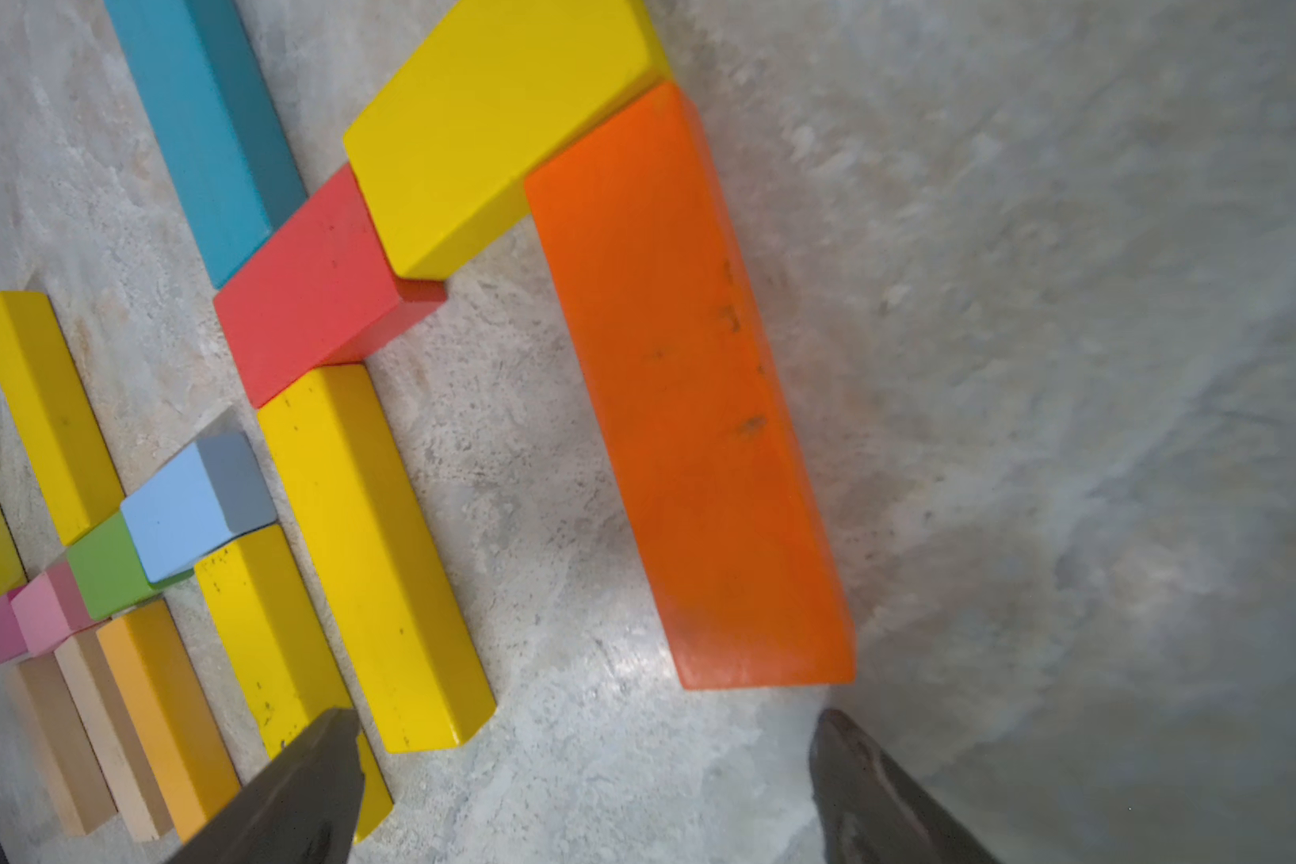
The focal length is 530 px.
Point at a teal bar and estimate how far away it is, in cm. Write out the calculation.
Location: (196, 88)
Endpoints: (145, 110), (258, 67)
Span in the image = sqrt((258 - 145)^2 + (110 - 67)^2) = 121 px
Real span: about 3.2 cm
Depth = focal length * real span / span in the image = 530 * 3.2 / 121 = 14.0 cm
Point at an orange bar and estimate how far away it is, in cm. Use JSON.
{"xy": [689, 384], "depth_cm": 8.4}
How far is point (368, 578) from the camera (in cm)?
13.0
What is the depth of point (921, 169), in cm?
7.8
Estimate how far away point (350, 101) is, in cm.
12.6
